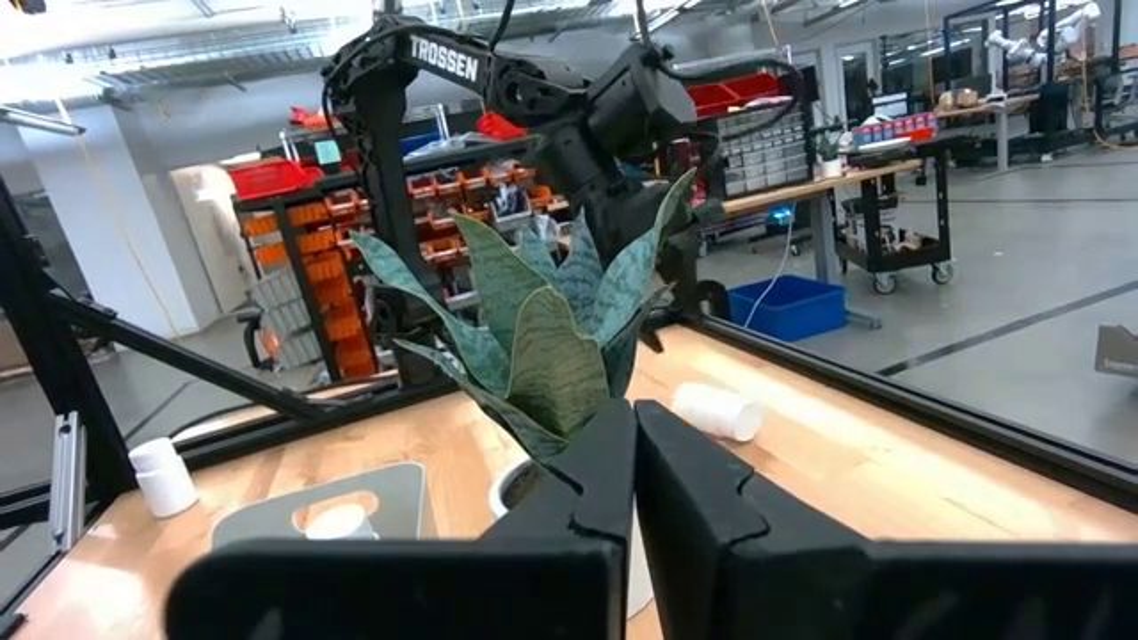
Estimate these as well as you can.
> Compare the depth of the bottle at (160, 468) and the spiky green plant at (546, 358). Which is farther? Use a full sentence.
In terms of distance to the camera, between the bottle at (160, 468) and the spiky green plant at (546, 358) the larger belongs to the bottle.
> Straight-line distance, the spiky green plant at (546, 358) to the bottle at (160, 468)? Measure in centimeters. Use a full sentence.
A straight line from the spiky green plant at (546, 358) to the bottle at (160, 468) would be 51.4 cm long.
